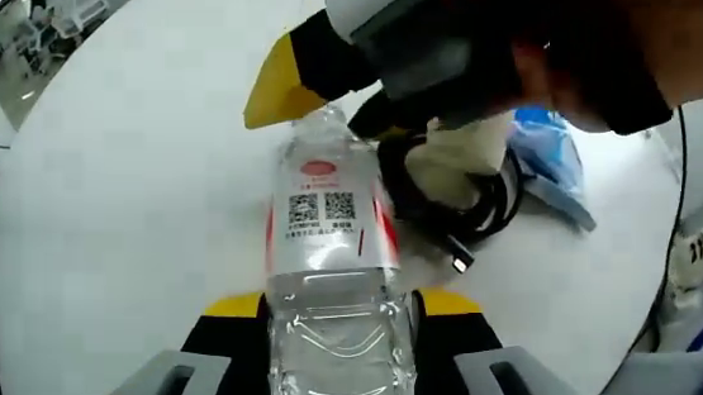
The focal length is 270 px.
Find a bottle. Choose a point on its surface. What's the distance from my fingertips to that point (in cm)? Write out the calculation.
Where the fingertips would meet: pixel (326, 282), depth ≈ 12.4 cm
Bottle: pixel (341, 351), depth ≈ 7.5 cm
Ahead = object depth − fingertip depth = 7.5 − 12.4 = -4.9 cm
Right of the fingertips ≈ 0.6 cm
Down from the fingertips ≈ 0.6 cm
Total distance = √(ahead² + right² + down²) = √((-4.9)² + 0.6² + 0.6²) = 5.0 cm
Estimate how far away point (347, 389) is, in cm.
6.8
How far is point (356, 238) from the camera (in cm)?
9.2
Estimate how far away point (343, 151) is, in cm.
11.5
